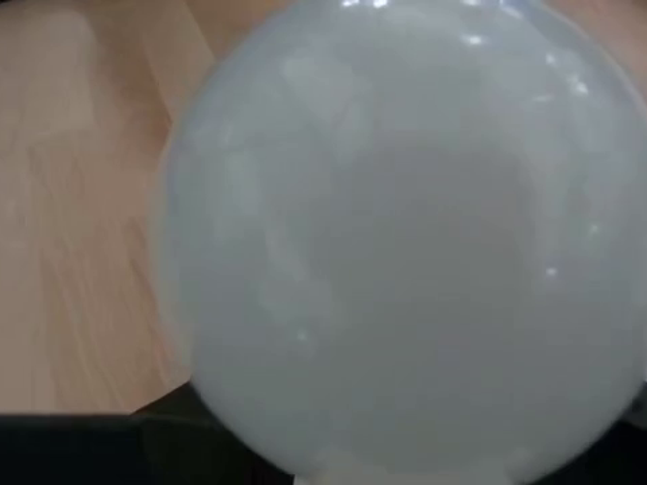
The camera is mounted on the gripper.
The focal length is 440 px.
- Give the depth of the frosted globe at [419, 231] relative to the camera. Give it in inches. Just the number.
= 2.3
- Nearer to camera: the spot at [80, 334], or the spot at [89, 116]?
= spot at [80, 334]
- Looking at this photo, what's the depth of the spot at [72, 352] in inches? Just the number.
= 7.8
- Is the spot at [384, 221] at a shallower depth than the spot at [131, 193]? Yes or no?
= yes
